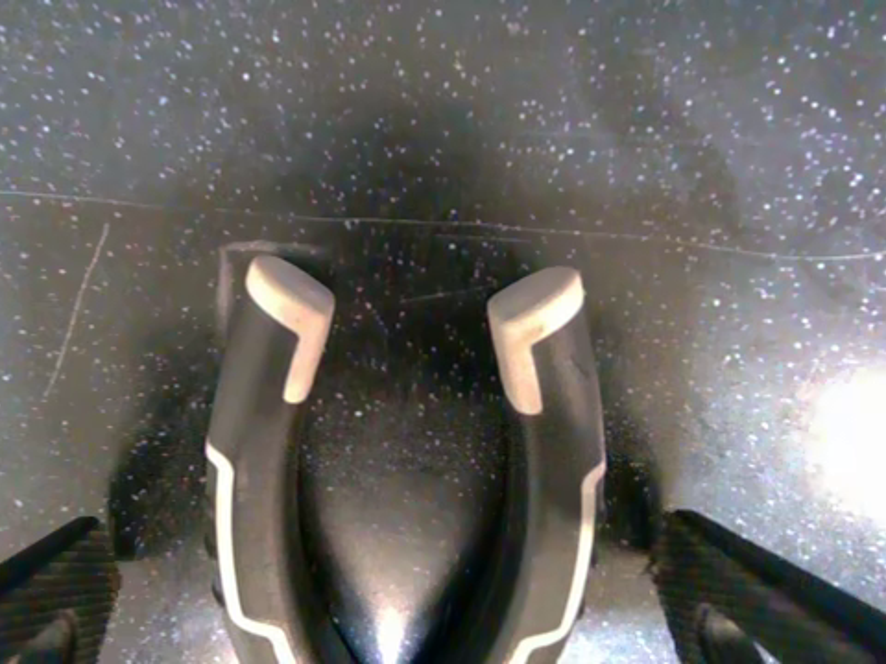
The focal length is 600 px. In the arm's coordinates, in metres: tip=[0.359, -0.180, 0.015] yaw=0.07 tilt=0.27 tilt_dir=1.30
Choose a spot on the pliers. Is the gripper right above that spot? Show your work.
Pliers: pixel (514, 628)
Where the gripper would land: (371, 542)
Gap right in the image ≈ 0.021 m
Gap up in the image ≈ -0.004 m
Image right, in the arm's axes = (cos(yaw), sin(yaw)) = (cos(0.07), sin(0.07)) = (0.998, 0.070)
Image up, in the arm's axes = (-sin(yaw), cos(yaw)) = (-0.070, 0.998)
Move = gap right · image right + gap up · image up = 0.021 · (0.998, 0.070) + (-0.004) · (-0.070, 0.998) = (0.021, -0.003) m
Target = tip + move = (0.359, -0.180) + (0.021, -0.003) = (0.380, -0.183) m
Distance to move = √(0.021² + (-0.003)²) = 0.021 m
Lined up (within 0.02 m)? 0.021 ≥ 0.02, so no
